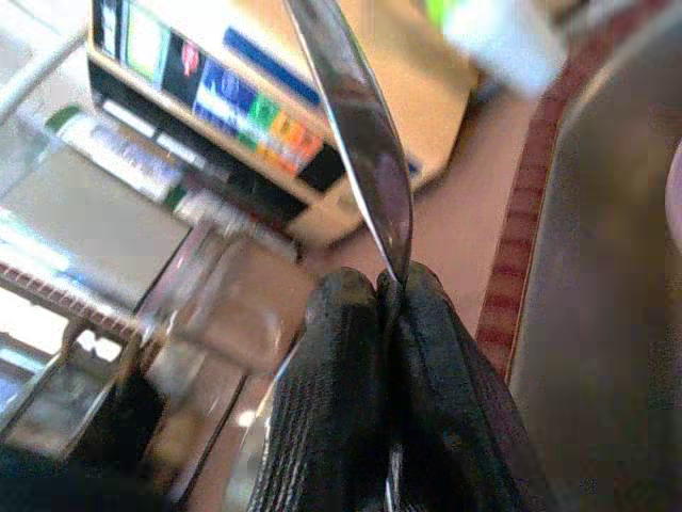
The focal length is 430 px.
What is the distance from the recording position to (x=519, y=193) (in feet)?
0.845

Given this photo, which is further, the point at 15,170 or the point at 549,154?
the point at 15,170

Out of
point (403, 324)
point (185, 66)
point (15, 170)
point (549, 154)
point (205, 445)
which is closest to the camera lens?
point (403, 324)

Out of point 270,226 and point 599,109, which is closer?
point 599,109

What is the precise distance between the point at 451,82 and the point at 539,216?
148 mm

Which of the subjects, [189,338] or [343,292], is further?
[189,338]

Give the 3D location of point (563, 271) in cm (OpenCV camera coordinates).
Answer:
(12.4, 1.2, 23.7)

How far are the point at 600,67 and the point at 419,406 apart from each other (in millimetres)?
289

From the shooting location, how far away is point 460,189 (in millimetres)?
318

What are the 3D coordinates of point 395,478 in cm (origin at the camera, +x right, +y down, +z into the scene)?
(0.8, 3.5, 6.4)

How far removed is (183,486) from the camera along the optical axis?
46.4 centimetres

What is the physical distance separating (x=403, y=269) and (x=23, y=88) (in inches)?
15.04

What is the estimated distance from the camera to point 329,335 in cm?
6.8

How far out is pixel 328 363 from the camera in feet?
0.207

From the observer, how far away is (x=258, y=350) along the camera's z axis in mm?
399

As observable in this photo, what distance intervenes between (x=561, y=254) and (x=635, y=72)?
0.125 meters

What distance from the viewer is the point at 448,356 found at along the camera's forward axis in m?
0.064

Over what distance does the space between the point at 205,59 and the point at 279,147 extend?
85 millimetres

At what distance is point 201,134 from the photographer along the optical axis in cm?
39.5

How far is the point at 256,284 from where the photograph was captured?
407 mm

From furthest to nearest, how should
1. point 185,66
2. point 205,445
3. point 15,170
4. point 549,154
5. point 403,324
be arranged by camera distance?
1. point 205,445
2. point 15,170
3. point 185,66
4. point 549,154
5. point 403,324

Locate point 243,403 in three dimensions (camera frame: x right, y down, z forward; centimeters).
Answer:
(-10.9, 17.1, 47.0)

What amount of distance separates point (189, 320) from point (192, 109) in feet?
0.607
